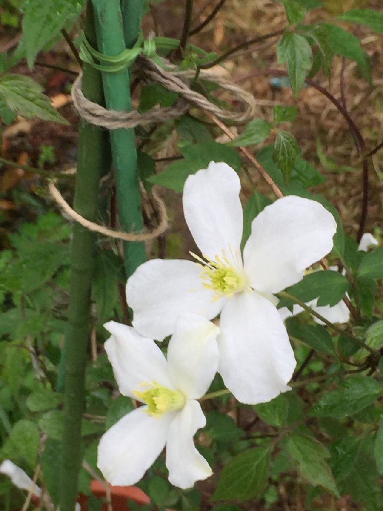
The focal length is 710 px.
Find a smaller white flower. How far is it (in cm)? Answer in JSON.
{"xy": [160, 401], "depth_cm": 24.5}
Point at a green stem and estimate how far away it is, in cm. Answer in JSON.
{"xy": [324, 319], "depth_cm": 25.1}
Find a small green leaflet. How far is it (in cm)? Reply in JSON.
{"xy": [295, 58], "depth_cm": 23.7}
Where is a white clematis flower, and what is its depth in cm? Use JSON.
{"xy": [234, 278], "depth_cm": 23.4}
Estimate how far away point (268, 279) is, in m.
0.225
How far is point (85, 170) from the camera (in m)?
0.247
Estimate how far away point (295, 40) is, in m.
0.237
